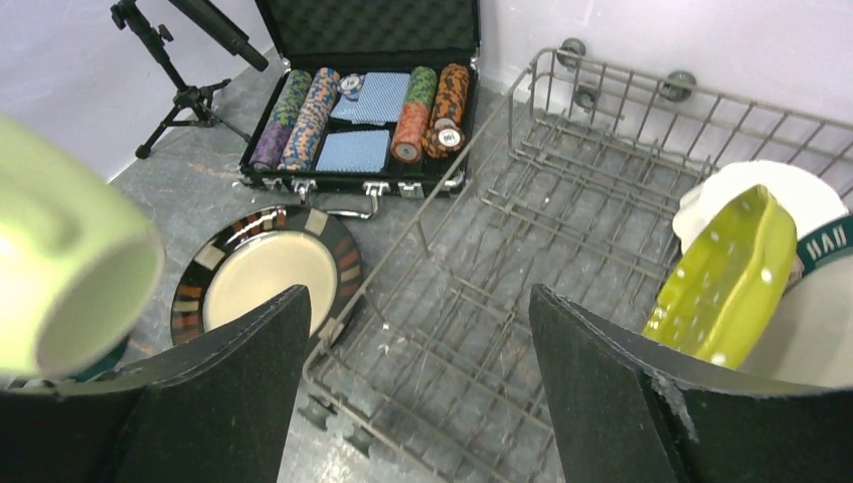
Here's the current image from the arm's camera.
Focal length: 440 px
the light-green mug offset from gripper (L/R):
4.0 inches to the left
